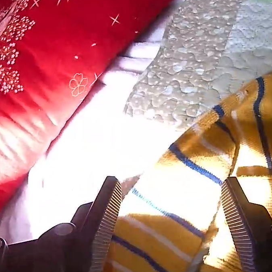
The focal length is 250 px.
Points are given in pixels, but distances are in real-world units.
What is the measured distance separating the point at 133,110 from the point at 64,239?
219mm

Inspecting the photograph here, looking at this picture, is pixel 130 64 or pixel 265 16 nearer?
pixel 265 16

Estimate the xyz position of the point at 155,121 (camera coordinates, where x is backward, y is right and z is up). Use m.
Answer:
(-0.260, 0.021, 0.015)

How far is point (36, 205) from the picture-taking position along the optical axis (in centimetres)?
32.3

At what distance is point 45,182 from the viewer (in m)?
0.332

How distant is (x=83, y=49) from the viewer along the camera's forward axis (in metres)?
0.298

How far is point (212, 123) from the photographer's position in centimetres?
17.4

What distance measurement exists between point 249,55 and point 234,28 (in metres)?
0.049

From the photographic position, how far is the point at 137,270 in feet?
0.542

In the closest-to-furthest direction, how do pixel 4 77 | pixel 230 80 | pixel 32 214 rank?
pixel 230 80 → pixel 4 77 → pixel 32 214

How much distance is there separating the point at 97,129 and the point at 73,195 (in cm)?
8.9

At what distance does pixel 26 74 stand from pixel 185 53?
20.0cm

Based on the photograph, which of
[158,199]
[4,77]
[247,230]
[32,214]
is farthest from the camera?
[32,214]

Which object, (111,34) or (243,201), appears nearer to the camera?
(243,201)

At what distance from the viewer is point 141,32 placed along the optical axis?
1.184 feet

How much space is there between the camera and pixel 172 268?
0.535ft

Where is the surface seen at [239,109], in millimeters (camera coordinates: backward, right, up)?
(-177, 79, 20)

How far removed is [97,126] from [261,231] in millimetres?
267

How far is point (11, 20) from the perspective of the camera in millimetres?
287

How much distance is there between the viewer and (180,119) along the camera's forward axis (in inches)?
9.63

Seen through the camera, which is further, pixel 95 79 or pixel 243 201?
pixel 95 79

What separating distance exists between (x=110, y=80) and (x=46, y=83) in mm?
95

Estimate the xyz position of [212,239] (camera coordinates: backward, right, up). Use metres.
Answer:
(-0.167, 0.054, -0.078)
